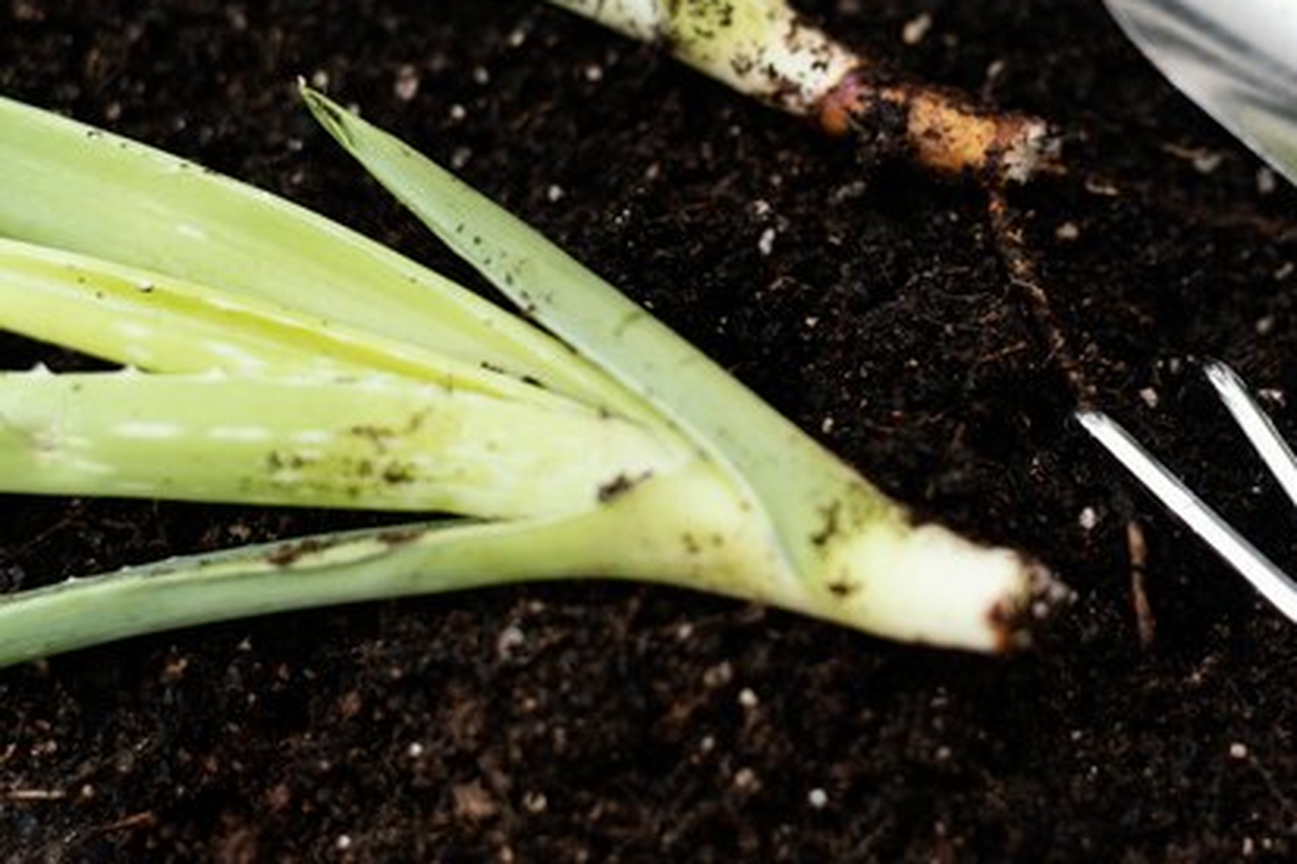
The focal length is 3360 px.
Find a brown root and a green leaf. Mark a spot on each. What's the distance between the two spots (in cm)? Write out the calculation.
Brown root: at (937, 130), depth ≈ 52.0 cm
Green leaf: at (629, 350), depth ≈ 47.3 cm
Offset in the image plane ≈ 5.3 cm
Depth offset = 52.0 − 47.3 = 4.7 cm
Total distance = √(offset in the image plane² + depth offset²) = √(5.3² + 4.7²) = 7.1 cm
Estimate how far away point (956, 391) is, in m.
0.500
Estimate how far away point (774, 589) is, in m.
0.473
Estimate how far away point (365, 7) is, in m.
0.557
